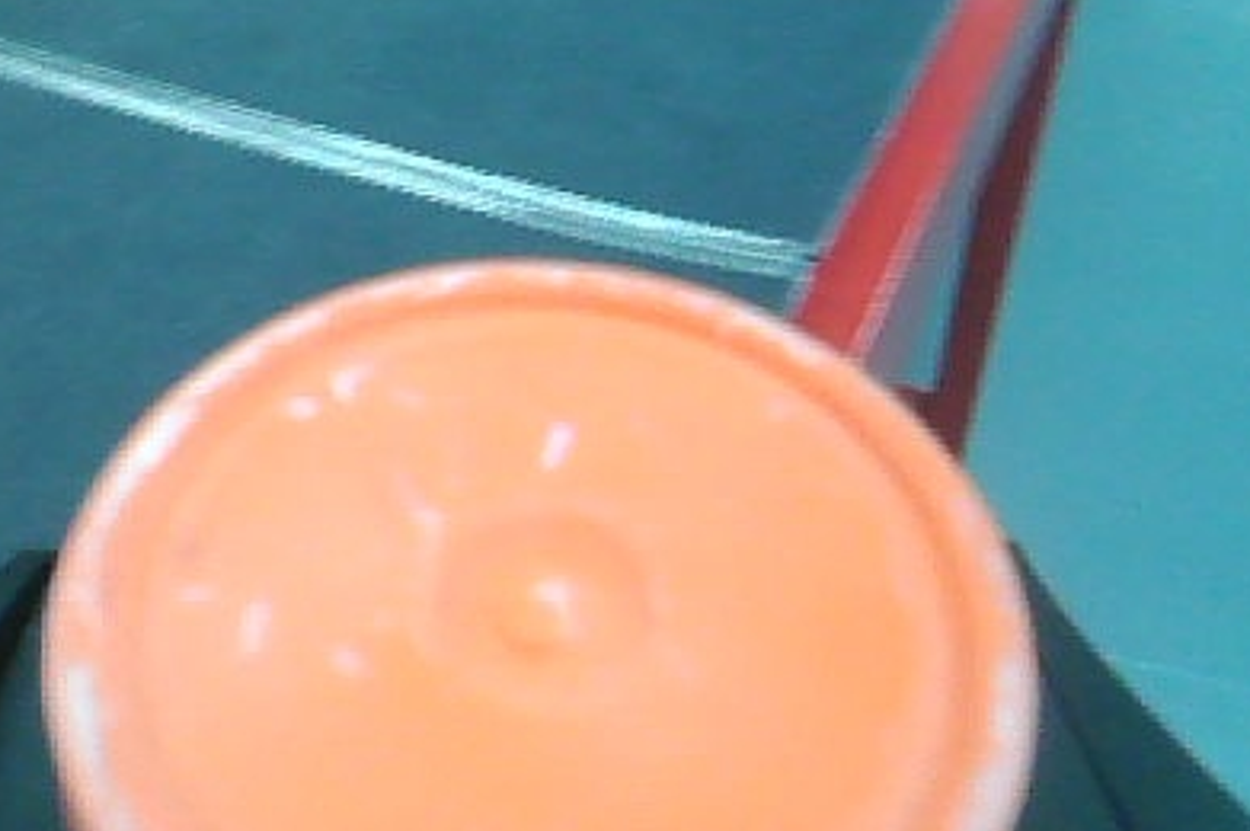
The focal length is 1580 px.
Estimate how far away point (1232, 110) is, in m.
2.10
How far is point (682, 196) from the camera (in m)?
0.68
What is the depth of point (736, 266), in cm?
63.8
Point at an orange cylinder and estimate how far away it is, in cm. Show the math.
Location: (535, 621)
Opposite edges: (46, 648), (1031, 648)
Apparent size = 1031 - 46 = 985 px
Actual size ≈ 5.4 cm
Distance = focal length × actual size / apparent size = 1580 × 5.4 / 985 = 8.7 cm
